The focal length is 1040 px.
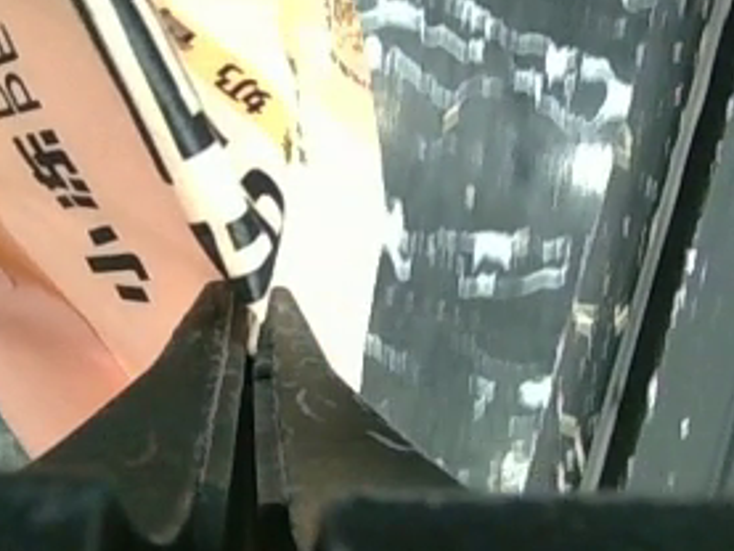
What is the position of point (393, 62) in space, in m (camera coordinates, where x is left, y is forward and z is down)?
(-0.008, 0.321, -0.067)

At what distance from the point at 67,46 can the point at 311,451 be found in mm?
68

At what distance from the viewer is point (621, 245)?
0.391 meters

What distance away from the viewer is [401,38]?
1.051ft

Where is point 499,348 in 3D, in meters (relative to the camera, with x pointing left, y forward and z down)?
(-0.044, 0.364, 0.024)

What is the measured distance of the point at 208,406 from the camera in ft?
0.315

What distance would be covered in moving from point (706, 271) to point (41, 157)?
31.1cm

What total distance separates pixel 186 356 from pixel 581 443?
320mm

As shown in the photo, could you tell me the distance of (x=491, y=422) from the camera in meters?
0.370

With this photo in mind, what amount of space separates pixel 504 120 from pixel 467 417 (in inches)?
4.01

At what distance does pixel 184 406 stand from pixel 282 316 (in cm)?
3.2

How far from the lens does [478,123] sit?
1.115ft

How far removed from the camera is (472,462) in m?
0.370

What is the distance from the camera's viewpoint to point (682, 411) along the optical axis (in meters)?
0.406

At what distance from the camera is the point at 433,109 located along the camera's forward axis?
331mm

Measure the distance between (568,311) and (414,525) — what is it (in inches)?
13.65

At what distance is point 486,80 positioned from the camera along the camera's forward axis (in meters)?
0.338

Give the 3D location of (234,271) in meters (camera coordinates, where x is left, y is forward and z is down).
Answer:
(0.017, 0.129, -0.001)
